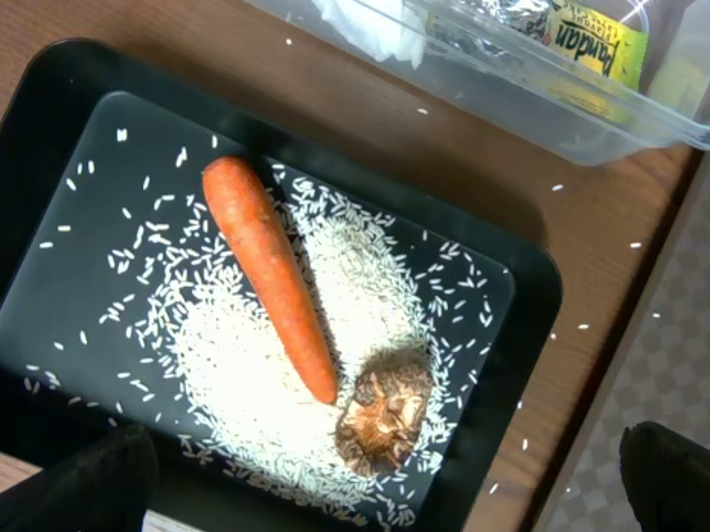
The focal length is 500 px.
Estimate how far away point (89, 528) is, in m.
0.076
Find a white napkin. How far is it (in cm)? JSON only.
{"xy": [375, 32], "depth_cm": 24.4}
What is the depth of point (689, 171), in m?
0.293
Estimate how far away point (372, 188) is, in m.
0.259
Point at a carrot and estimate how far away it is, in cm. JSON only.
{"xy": [239, 205], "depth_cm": 23.9}
